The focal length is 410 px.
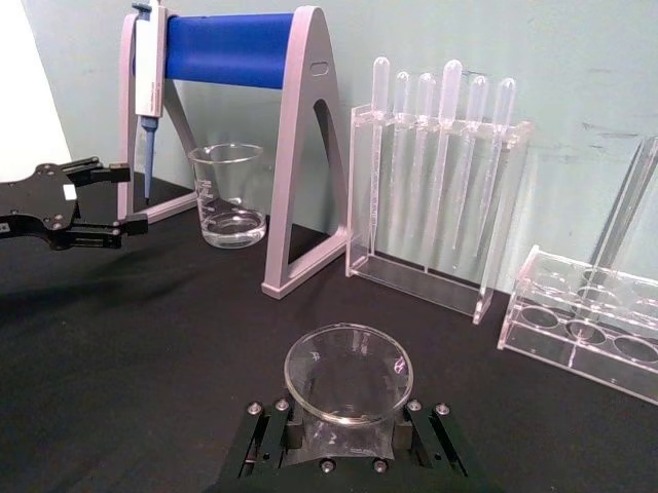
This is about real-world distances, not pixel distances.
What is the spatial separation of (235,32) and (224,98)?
19.6 centimetres

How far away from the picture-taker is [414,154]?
42.6 cm

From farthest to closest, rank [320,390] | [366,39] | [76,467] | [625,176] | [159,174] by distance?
[159,174] → [366,39] → [625,176] → [76,467] → [320,390]

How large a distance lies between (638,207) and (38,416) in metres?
0.507

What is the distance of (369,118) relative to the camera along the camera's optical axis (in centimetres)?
38.9

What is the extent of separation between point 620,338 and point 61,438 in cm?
45.8

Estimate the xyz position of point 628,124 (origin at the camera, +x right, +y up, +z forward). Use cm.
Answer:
(24.3, 9.8, 32.2)

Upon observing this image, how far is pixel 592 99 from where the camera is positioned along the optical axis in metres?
0.330

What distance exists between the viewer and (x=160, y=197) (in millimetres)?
683

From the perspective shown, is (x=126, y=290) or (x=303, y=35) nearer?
(x=303, y=35)

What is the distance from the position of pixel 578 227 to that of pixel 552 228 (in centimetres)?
2.2

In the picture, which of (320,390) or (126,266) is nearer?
(320,390)

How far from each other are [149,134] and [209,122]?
0.540 feet

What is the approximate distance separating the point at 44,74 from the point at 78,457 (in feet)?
3.071

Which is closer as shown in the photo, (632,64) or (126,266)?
(632,64)

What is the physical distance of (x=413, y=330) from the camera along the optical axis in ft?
1.267

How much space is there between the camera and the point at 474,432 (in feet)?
0.950

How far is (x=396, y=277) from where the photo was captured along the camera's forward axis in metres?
0.455

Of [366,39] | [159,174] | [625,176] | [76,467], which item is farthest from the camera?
[159,174]

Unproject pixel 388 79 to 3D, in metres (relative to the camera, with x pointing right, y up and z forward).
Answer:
(0.057, 0.156, 0.375)

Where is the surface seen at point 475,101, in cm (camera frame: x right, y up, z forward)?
(12.6, 12.4, 34.1)

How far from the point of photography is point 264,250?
20.59 inches

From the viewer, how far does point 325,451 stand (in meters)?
0.138
